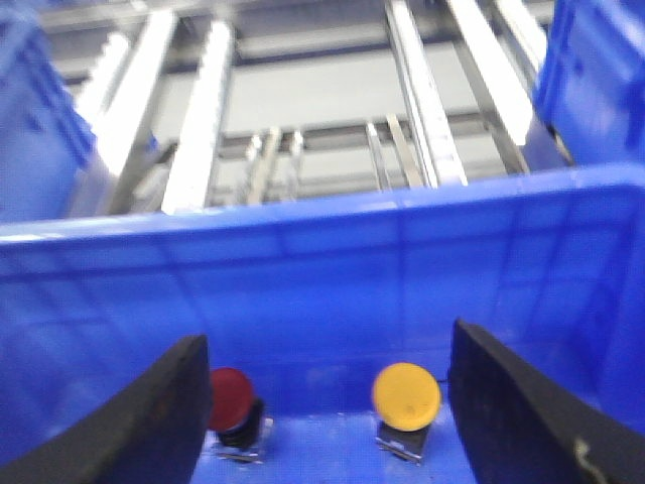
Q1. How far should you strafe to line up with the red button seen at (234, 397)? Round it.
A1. Left: 0.06m.

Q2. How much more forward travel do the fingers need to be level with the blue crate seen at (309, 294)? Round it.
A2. 0.20m.

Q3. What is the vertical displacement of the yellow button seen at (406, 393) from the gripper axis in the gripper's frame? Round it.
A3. Down: 0.12m.

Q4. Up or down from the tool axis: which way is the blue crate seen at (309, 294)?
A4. Down.

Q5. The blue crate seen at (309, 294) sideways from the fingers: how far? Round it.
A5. Left: 0.01m.

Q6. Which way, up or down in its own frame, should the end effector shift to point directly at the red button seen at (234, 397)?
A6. Down.

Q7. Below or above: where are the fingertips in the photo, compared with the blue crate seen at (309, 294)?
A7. Below.

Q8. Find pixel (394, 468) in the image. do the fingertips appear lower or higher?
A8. Higher.

